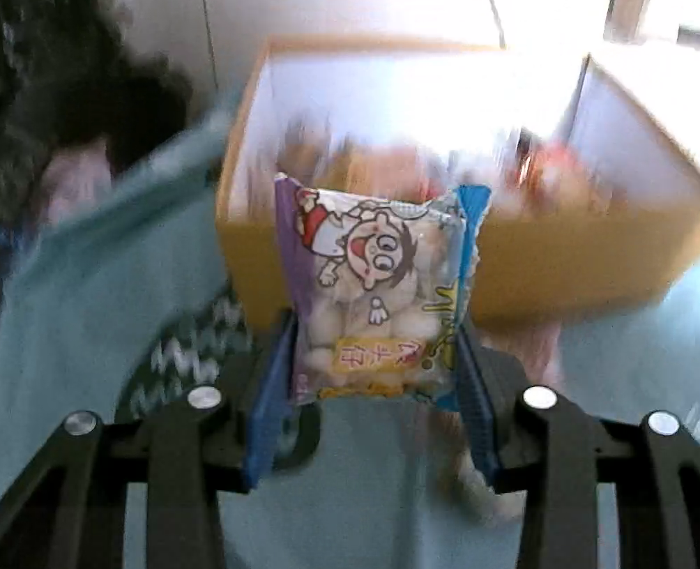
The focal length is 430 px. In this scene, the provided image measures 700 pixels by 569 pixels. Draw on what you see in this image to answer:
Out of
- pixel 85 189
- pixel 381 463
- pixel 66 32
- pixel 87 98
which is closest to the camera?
pixel 381 463

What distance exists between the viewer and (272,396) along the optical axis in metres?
0.09

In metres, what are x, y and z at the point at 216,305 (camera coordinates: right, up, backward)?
(-0.097, -0.018, -0.305)

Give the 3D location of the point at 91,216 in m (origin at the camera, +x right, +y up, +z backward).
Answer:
(-0.216, 0.048, -0.308)

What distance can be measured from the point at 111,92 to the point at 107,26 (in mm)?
64

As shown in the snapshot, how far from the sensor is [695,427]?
0.747ft

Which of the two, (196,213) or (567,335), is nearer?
(567,335)

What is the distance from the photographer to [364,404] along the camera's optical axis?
0.26 metres

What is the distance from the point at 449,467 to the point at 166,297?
228mm

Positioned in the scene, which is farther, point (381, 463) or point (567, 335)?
point (567, 335)

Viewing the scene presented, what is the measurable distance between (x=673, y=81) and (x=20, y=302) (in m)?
0.83

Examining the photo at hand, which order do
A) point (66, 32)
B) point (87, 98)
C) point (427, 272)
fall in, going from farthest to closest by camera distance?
1. point (87, 98)
2. point (66, 32)
3. point (427, 272)

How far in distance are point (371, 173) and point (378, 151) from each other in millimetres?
28

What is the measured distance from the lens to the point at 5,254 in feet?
0.89

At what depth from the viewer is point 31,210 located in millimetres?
311

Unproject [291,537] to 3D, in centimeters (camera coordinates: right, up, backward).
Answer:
(-3.4, -14.5, -21.1)

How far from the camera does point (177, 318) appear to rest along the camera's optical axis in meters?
0.29

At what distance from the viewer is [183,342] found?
0.914 ft

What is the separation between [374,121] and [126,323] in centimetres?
28.9

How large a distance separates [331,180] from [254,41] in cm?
20.8

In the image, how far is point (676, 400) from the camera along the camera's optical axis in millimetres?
243

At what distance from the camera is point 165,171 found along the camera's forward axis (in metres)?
0.34

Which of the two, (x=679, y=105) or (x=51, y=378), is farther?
(x=679, y=105)
